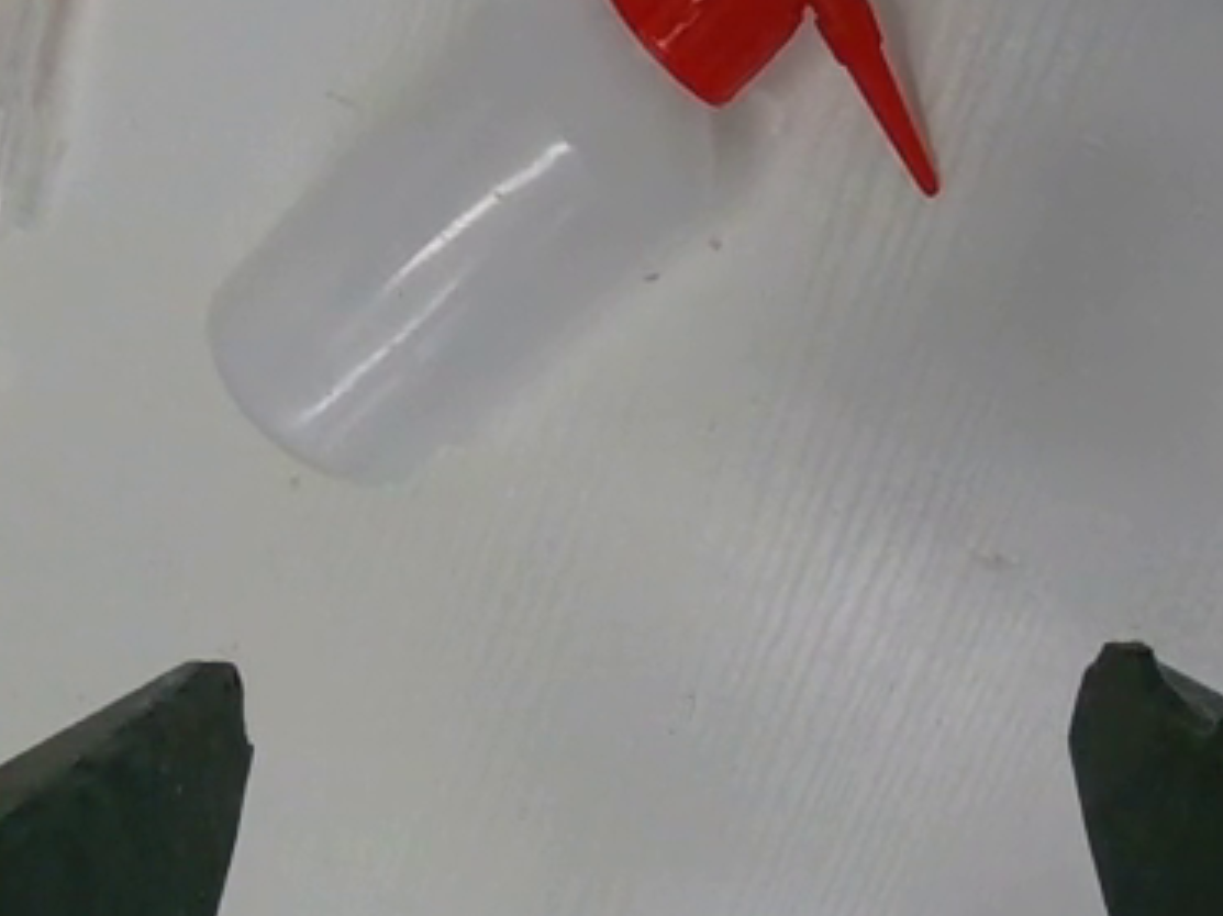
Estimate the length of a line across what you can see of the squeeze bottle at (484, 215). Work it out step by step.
Physical span: about 15.1 cm
Endpoints: (216, 359), (870, 10)
Span in the image = sqrt((870 - 216)^2 + (359 - 10)^2) = 741 px
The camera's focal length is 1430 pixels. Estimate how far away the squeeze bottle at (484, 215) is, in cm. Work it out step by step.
Depth = focal length * physical span / span in the image = 1430 * 15.1 / 741 = 29.1 cm
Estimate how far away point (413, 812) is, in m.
0.378
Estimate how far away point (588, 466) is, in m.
0.335
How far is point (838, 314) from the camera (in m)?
0.306
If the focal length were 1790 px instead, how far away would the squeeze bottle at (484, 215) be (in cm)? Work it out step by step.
Depth = focal length * physical span / span in the image = 1790 * 15.1 / 741 = 36.5 cm
